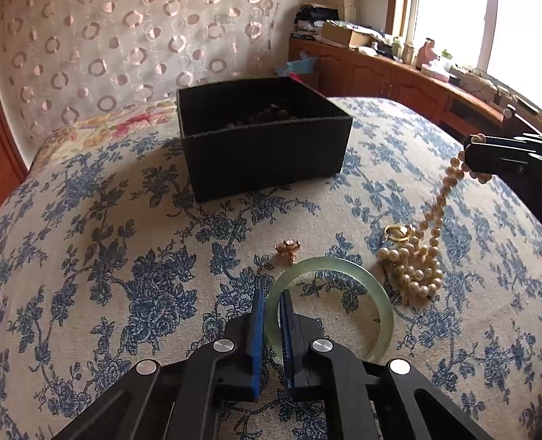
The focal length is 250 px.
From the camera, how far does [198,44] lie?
5.053 ft

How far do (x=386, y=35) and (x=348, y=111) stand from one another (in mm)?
1723

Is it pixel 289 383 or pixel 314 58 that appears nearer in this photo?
pixel 289 383

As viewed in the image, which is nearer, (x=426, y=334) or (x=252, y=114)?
(x=426, y=334)

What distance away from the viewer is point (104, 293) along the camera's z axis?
0.129 metres

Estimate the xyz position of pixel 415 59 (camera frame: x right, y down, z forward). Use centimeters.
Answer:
(93.0, -106.8, 117.8)

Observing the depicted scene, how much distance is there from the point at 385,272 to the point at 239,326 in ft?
0.339

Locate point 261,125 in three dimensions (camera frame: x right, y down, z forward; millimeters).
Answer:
(-6, -62, 156)

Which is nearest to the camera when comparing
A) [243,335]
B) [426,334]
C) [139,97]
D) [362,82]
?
[243,335]

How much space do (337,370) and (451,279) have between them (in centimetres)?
13.5

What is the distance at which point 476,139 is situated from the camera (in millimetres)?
121

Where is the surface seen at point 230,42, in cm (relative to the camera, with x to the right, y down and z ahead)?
(-32.7, -143.5, 162.5)

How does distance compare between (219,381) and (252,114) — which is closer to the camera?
(219,381)

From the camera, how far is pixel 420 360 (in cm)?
10.6

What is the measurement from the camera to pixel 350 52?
1.346m

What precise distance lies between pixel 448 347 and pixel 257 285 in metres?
0.126

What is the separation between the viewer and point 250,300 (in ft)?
0.437

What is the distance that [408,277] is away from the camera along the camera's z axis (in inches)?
5.35

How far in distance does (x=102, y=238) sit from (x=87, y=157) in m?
0.161

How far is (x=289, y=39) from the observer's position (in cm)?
180.2

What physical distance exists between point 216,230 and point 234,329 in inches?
3.49

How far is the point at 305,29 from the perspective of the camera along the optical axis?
165.9 centimetres

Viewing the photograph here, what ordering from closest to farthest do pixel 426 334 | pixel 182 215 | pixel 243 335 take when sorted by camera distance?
pixel 243 335 < pixel 426 334 < pixel 182 215
